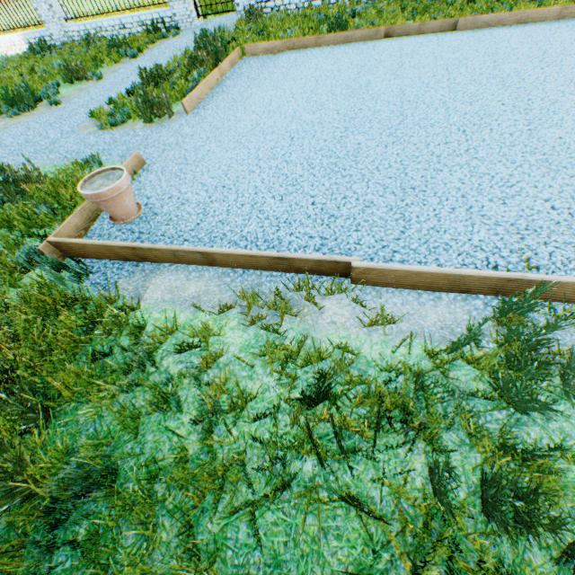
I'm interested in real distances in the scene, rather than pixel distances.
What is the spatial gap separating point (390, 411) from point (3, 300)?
3482mm

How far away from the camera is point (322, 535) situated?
1.48 meters

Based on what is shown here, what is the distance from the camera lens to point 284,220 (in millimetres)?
2818

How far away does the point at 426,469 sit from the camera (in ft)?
5.21

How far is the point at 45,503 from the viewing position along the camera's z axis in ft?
5.65

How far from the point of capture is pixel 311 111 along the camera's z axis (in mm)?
4184

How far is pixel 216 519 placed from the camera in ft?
4.89

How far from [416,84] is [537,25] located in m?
3.28

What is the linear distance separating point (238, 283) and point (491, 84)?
14.5ft

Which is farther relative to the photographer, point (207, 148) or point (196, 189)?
point (207, 148)

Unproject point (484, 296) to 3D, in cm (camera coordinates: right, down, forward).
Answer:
(145, 6, 212)

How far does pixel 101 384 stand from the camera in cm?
215

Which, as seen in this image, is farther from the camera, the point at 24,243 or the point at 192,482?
the point at 24,243

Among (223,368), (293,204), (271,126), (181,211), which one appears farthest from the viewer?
(271,126)

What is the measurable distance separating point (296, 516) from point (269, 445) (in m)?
0.38

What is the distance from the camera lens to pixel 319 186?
3.02 metres

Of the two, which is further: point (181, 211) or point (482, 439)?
point (181, 211)

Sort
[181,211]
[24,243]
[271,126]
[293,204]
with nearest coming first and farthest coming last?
[293,204]
[181,211]
[24,243]
[271,126]

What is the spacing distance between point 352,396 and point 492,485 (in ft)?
2.58

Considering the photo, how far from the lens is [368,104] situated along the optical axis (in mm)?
4055

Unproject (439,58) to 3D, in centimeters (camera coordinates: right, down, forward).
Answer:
(251, -377, 474)

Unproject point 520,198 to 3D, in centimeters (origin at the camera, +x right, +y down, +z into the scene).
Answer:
(203, -78, 250)

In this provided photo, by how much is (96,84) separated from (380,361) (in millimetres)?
9915
